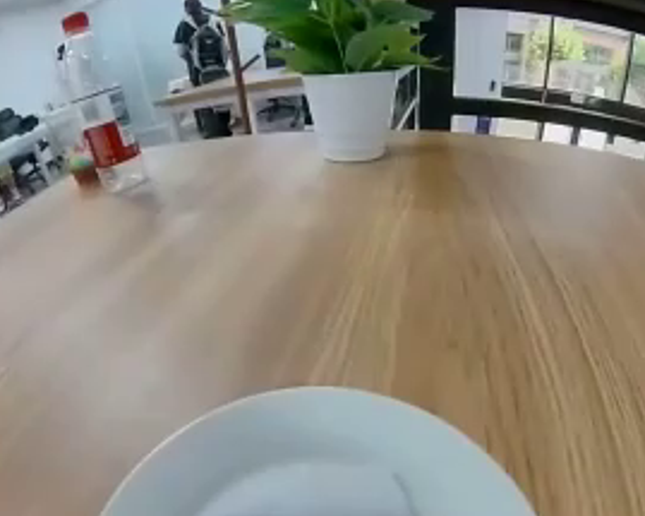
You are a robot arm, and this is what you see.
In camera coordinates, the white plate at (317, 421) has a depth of 13 cm.
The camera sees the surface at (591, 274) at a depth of 22 cm.
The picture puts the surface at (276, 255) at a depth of 26 cm.
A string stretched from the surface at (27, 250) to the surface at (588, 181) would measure 63 cm.
